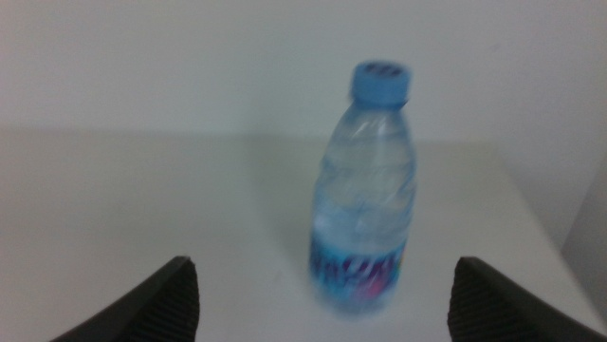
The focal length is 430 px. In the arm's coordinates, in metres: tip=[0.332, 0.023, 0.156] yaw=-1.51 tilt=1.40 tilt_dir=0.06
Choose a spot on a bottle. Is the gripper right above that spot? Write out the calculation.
Bottle: pixel (365, 190)
Going straight down, the gripper lands: below the image
Gap right in the image ≈ 0.029 m
Gap up in the image ≈ 0.118 m
Image right, in the arm's axes = (cos(yaw), sin(yaw)) = (cos(-1.51), sin(-1.51)) = (0.061, -0.998)
Image up, in the arm's axes = (-sin(yaw), cos(yaw)) = (0.998, 0.061)
Move = gap right × image right + gap up × image up = 0.029 × (0.061, -0.998) + 0.118 × (0.998, 0.061) = (0.120, -0.022) m
Target = tip + move = (0.332, 0.023) + (0.120, -0.022) = (0.452, 0.001) m
Length of the move = √(0.120² + (-0.022)²) = 0.122 m
Lined up (within 0.02 m)? 0.122 ≥ 0.02, so no
